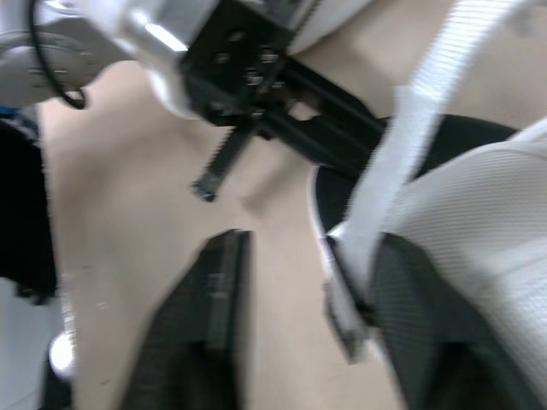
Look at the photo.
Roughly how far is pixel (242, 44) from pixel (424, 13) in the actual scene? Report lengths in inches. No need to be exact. roughly 6 inches
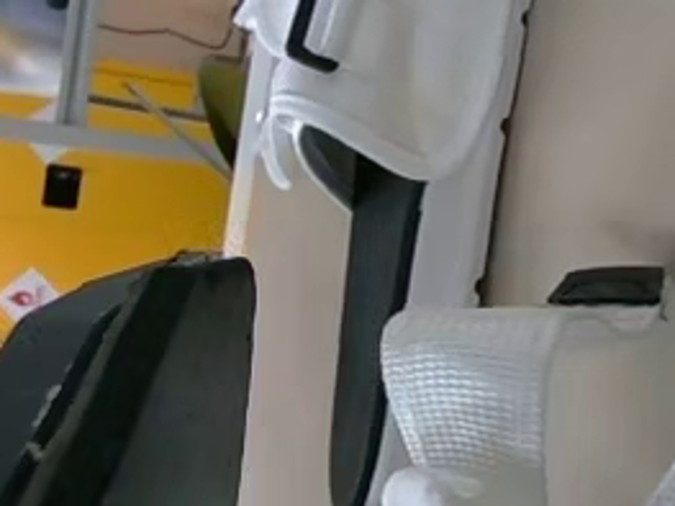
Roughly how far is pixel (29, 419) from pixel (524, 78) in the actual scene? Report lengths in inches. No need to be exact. roughly 10 inches
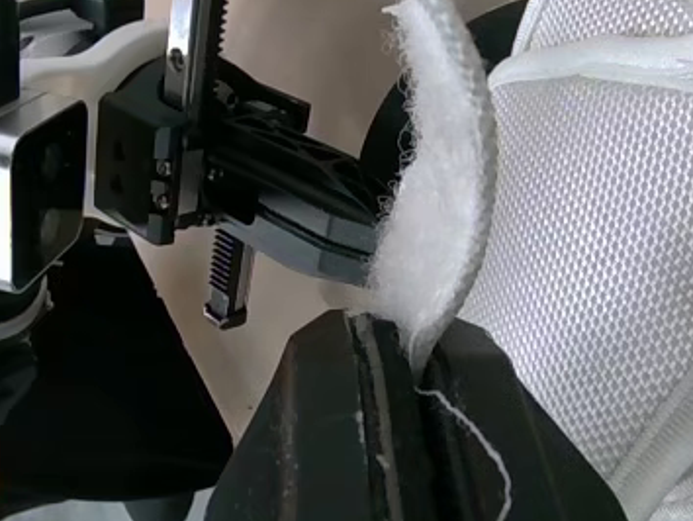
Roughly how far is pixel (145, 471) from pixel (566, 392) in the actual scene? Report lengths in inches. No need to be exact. roughly 31 inches
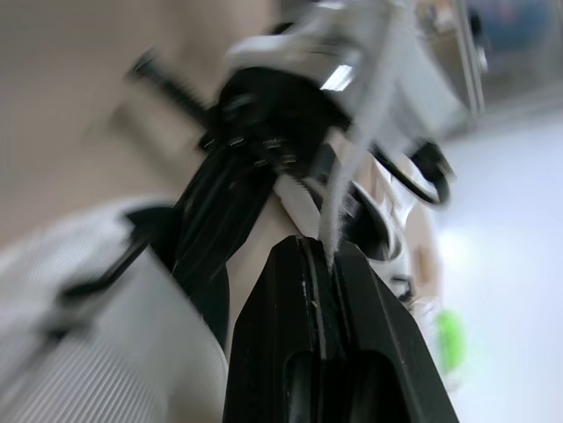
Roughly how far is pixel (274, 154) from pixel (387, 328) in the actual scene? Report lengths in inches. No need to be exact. roughly 3 inches
